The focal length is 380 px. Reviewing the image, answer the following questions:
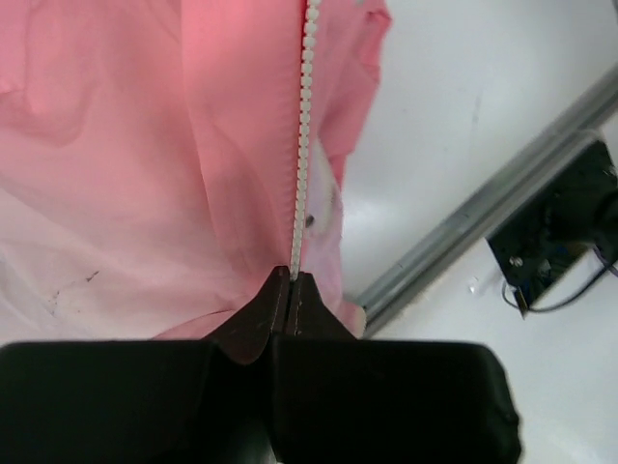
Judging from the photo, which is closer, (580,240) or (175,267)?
(175,267)

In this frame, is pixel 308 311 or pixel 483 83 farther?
pixel 483 83

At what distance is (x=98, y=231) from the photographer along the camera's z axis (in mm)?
262

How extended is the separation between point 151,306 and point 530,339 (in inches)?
17.19

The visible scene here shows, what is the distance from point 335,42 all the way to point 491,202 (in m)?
0.251

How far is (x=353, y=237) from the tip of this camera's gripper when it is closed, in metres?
0.217

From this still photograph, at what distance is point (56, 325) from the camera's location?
27.1 centimetres

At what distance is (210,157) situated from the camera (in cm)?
22.0

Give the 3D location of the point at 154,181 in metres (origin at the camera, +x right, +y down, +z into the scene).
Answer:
(-0.107, -0.037, 0.261)

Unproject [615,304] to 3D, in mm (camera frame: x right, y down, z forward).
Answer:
(415, 93, 508)

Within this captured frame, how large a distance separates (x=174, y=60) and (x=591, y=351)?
0.603 m

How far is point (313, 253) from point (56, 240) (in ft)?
0.596

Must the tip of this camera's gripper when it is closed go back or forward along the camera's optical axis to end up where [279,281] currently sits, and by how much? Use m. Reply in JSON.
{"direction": "back", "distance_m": 0.022}

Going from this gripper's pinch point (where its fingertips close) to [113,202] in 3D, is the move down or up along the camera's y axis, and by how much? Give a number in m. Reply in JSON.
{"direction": "up", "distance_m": 0.039}

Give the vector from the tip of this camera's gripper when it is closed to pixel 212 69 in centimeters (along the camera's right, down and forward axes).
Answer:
(-4.2, -10.0, 3.9)

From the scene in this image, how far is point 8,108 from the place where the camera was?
0.240m

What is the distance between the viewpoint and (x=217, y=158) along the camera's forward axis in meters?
0.218

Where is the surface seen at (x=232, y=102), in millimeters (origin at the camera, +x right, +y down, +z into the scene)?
(-39, -67, 192)

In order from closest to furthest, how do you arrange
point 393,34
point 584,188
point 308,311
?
point 308,311
point 393,34
point 584,188

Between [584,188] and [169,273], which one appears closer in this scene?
[169,273]

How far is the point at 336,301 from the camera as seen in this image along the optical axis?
1.062 feet

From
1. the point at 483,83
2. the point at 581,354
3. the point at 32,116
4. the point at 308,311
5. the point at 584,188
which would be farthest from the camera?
the point at 581,354

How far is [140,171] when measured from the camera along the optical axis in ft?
0.848

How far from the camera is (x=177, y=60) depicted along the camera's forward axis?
24.9 cm

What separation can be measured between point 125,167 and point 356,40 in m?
0.196

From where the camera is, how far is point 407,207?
0.375 meters

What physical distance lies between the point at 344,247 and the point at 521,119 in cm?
24.6
